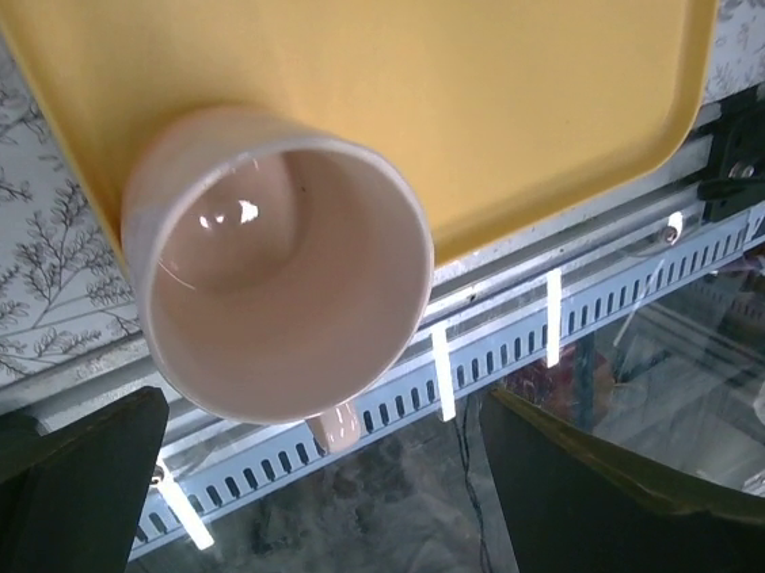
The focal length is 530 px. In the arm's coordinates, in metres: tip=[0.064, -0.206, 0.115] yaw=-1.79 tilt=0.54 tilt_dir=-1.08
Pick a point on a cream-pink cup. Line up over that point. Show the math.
Cream-pink cup: pixel (278, 247)
Going straight down, the gripper lands at: (229, 267)
Offset right in the image ~ 0.023 m
Offset up in the image ~ 0.006 m
Image right, in the arm's axes = (cos(yaw), sin(yaw)) = (cos(-1.79), sin(-1.79)) = (-0.217, -0.976)
Image up, in the arm's axes = (-sin(yaw), cos(yaw)) = (0.976, -0.217)
Move = offset right * image right + offset up * image up = 0.023 * (-0.217, -0.976) + 0.006 * (0.976, -0.217) = (0.001, -0.024) m
New position = tip + move = (0.064, -0.206) + (0.001, -0.024) = (0.065, -0.230) m
Length of the move = sqrt(0.001**2 + (-0.024)**2) = 0.024 m
Lined up to begin with (within 0.02 m)? 0.024 >= 0.02, so no
